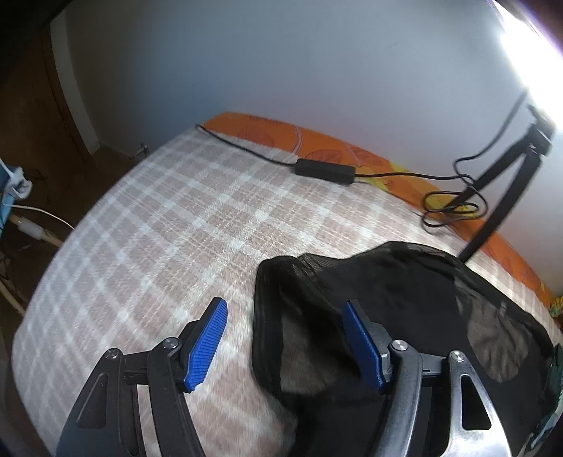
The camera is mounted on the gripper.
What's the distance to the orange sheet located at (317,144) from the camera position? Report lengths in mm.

295 mm

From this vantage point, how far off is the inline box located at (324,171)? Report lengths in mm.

245 mm

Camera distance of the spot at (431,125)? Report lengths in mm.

206 mm

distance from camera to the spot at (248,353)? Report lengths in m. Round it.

0.15 m

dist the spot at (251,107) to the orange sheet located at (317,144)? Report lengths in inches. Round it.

6 in

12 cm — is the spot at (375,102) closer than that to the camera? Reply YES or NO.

NO

